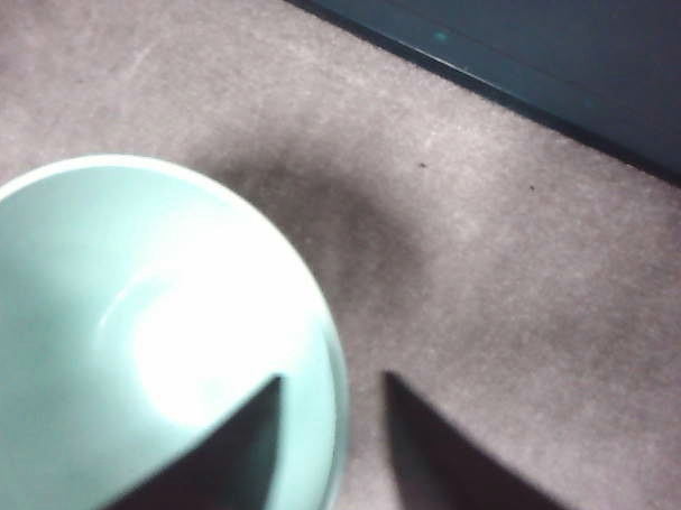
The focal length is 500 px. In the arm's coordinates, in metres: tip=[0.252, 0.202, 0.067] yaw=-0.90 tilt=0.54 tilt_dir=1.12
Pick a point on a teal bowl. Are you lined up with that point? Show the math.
Teal bowl: at (136, 299)
Spot straight below the gripper: (334, 389)
Gap right in the image ≈ -0.075 m
Gap up in the image ≈ 0.023 m
Image right, in the arm's axes = (cos(yaw), sin(yaw)) = (cos(-0.90), sin(-0.90)) = (0.622, -0.783)
Image up, in the arm's axes = (-sin(yaw), cos(yaw)) = (0.783, 0.622)
Move = gap right * image right + gap up * image up = -0.075 * (0.622, -0.783) + 0.023 * (0.783, 0.622) = (-0.029, 0.073) m
Target = tip + move = (0.252, 0.202) + (-0.029, 0.073) = (0.223, 0.275) m
Length of the move = sqrt((-0.029)^2 + 0.073^2) = 0.079 m
Lined up (within 0.02 m)? 0.079 >= 0.02, so no
